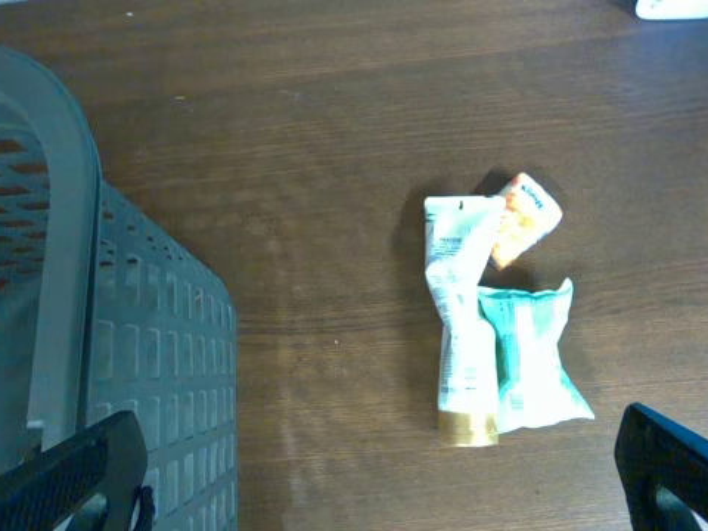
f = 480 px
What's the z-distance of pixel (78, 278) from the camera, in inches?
about 6.9in
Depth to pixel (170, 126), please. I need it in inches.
about 20.2in
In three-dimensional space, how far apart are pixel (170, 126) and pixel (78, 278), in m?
about 0.382m
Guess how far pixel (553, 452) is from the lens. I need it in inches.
about 15.5in
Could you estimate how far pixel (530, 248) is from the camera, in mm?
about 431mm
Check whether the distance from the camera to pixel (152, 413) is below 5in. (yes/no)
no
